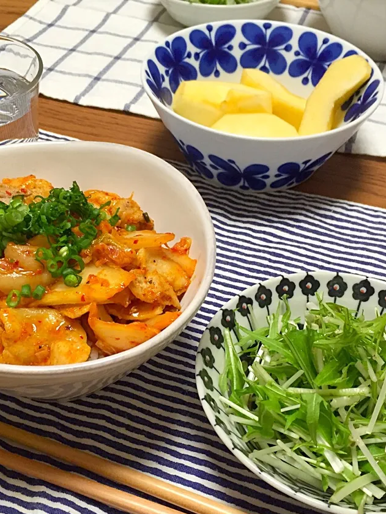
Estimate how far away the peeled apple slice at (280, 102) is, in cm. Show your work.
Endpoints: (241, 74), (303, 115)
Physical span ≈ 5.3 cm
Span in the image = √((303 − 241)² + (115 − 74)²) = 74 px
Focal length ≈ 660 px
Depth = focal length × physical span / span in the image = 660 × 5.3 / 74 = 47.3 cm
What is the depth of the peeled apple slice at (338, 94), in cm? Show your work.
Endpoints: (361, 55), (304, 135)
Physical span ≈ 6.7 cm
Span in the image = √((361 − 304)² + (135 − 55)²) = 98 px
Depth = focal length × physical span / span in the image = 660 × 6.7 / 98 = 45.1 cm
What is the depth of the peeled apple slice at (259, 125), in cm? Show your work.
Endpoints: (211, 127), (293, 127)
Physical span ≈ 5.5 cm
Span in the image = 293 − 211 = 82 px
Depth = focal length × physical span / span in the image = 660 × 5.5 / 82 = 44.3 cm
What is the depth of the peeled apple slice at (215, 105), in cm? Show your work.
Endpoints: (171, 103), (271, 103)
Physical span ≈ 6.9 cm
Span in the image = 271 − 171 = 100 px
Depth = focal length × physical span / span in the image = 660 × 6.9 / 100 = 45.5 cm
